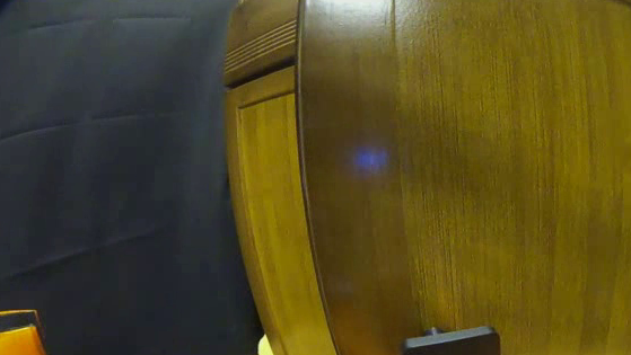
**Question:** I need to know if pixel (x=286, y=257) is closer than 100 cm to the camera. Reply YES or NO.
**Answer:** YES

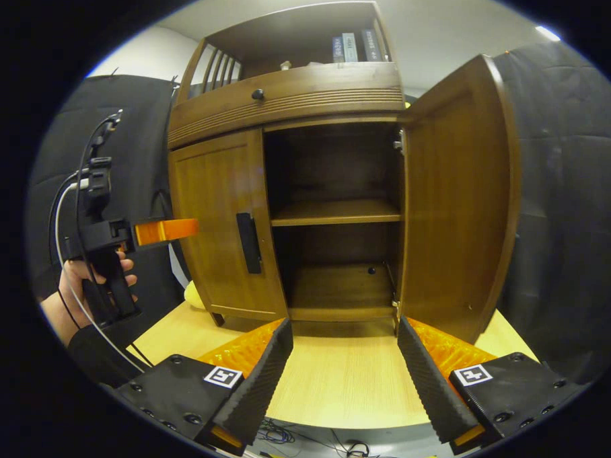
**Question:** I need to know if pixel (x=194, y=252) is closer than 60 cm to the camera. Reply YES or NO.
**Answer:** YES

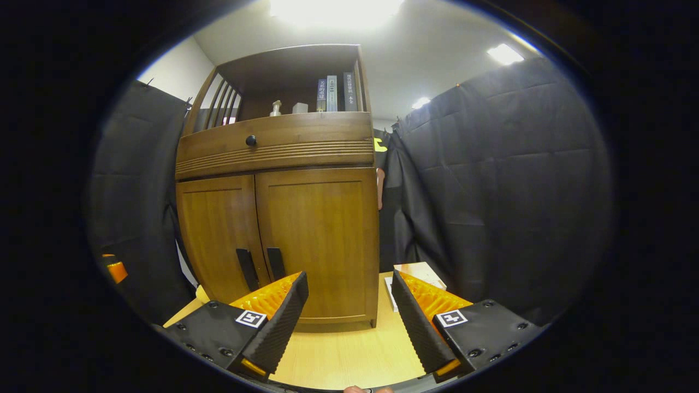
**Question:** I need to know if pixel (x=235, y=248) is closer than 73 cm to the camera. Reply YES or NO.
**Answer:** YES

